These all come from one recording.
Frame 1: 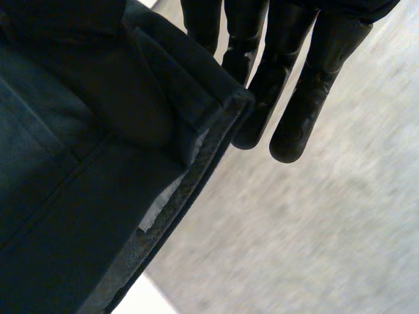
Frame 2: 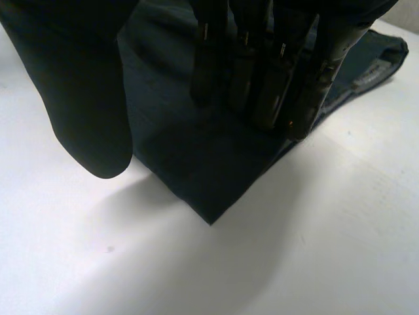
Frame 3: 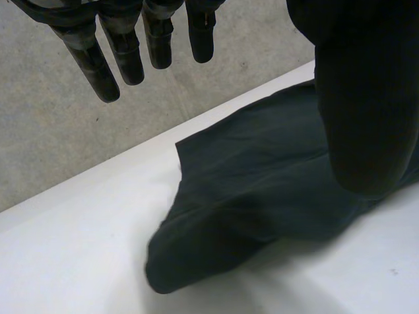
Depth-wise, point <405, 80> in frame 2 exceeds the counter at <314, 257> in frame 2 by 20.2 cm.
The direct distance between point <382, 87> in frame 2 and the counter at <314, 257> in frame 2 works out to 26.6 cm.
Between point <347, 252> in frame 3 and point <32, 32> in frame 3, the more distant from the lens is point <32, 32> in frame 3.
